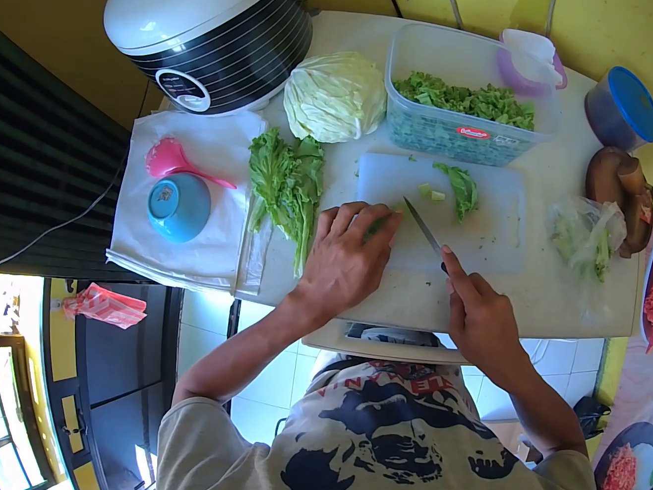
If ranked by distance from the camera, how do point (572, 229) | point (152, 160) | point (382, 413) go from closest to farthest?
1. point (382, 413)
2. point (572, 229)
3. point (152, 160)

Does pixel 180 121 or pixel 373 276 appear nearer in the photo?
pixel 373 276

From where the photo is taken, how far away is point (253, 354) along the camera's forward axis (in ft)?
1.118

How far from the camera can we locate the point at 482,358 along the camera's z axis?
0.933 feet

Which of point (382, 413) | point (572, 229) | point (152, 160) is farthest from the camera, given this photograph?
point (152, 160)

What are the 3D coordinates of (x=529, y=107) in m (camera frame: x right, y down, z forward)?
(0.268, -0.182, 0.309)

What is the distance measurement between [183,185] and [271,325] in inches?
8.65

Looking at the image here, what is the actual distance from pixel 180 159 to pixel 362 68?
0.949 ft

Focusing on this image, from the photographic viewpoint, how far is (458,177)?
14.63 inches

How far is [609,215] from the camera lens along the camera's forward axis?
268mm

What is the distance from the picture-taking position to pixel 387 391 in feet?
1.013

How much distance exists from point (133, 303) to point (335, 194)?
3.014ft

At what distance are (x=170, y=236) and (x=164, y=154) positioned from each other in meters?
0.127

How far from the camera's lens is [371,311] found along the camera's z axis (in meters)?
0.390

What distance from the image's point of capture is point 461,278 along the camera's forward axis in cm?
31.5

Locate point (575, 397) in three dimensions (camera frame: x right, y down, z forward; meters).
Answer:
(1.482, 0.972, 1.218)

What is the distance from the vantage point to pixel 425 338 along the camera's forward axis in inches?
19.07

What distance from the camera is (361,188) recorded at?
0.387 m

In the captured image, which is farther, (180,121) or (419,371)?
(180,121)

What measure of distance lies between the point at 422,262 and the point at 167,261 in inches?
14.28

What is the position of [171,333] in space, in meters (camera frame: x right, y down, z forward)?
(-0.768, 0.442, 1.325)

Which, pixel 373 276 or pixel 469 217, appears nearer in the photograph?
pixel 373 276

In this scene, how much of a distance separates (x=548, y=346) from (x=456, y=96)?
5.093 feet
